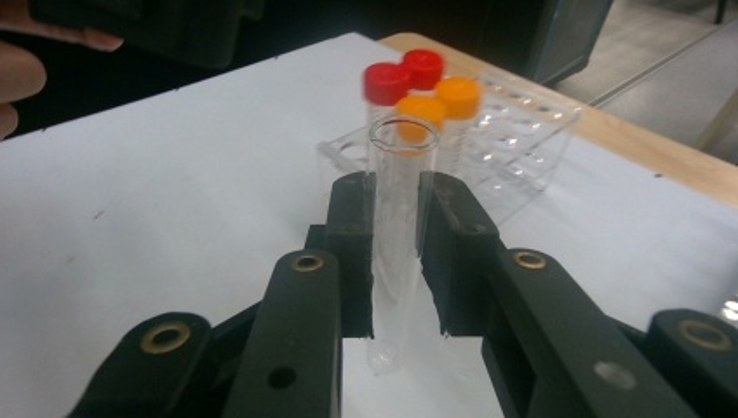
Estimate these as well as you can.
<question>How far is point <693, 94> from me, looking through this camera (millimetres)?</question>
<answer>1799</answer>
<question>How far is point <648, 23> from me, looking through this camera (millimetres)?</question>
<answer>2441</answer>
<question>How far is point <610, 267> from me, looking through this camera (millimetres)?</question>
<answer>247</answer>
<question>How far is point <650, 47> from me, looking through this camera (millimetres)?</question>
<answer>2179</answer>
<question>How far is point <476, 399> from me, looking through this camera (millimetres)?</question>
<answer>191</answer>
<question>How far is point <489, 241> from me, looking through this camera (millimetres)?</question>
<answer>77</answer>
